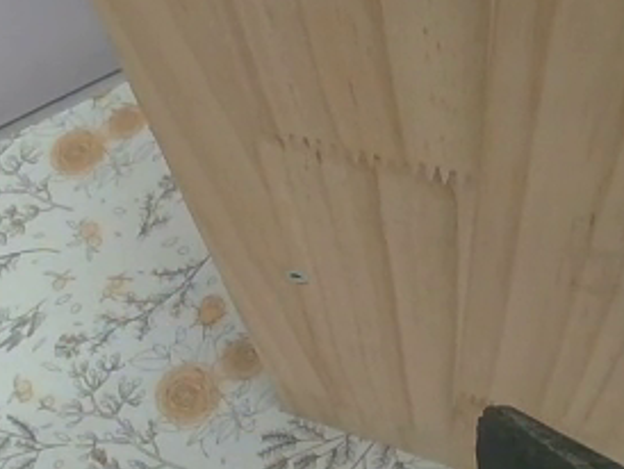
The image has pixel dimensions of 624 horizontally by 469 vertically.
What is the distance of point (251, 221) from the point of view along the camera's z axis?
0.999 ft

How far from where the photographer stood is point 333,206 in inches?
10.77

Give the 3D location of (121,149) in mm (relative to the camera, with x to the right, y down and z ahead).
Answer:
(-134, -59, 627)

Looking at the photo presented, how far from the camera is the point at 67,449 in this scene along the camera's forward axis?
0.526m

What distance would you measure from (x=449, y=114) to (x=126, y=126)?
456 millimetres

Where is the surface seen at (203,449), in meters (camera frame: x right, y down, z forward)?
(-0.064, 0.127, 0.517)

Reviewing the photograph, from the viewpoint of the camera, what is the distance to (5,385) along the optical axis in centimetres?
55.0

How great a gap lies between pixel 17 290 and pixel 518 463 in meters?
0.506

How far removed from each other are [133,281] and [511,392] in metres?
0.293

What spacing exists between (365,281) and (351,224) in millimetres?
40

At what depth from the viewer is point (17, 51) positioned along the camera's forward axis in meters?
0.626

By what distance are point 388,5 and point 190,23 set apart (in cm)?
5.3

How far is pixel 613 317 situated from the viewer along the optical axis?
0.896 feet

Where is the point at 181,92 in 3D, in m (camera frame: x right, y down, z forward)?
(-0.036, -0.039, 0.246)

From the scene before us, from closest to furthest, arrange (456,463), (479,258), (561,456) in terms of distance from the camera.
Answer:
(561,456) → (479,258) → (456,463)

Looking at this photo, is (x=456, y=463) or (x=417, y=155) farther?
(x=456, y=463)

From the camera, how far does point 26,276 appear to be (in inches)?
23.13

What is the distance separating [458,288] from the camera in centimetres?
29.2

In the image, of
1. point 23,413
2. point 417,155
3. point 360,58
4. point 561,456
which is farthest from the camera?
point 23,413

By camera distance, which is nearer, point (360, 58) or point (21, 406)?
point (360, 58)

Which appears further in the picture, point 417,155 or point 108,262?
point 108,262

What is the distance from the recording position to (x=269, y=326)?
0.397 meters

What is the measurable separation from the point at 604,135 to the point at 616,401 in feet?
0.526
